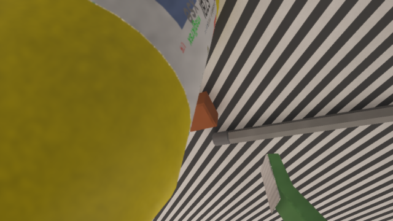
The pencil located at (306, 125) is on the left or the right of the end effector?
right

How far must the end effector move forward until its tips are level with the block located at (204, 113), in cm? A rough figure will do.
2 cm

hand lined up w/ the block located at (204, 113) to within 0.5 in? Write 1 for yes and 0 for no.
0

